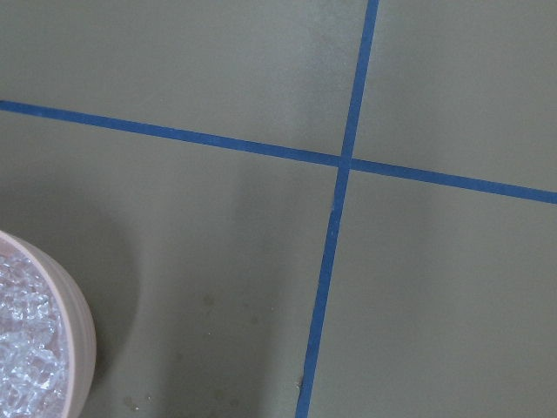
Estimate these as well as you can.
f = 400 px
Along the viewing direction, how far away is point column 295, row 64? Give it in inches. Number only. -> 14.8
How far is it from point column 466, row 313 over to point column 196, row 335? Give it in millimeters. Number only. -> 230
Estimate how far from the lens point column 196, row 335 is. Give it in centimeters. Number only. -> 34.6
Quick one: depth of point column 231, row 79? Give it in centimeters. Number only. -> 37.5
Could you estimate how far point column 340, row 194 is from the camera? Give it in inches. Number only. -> 14.0
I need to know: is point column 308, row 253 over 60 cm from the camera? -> no
